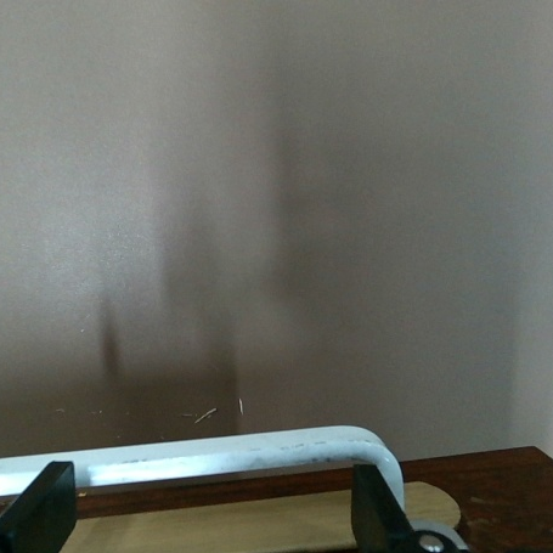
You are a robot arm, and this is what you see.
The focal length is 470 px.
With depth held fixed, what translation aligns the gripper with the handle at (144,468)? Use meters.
0.022 m to the left, then 0.008 m up
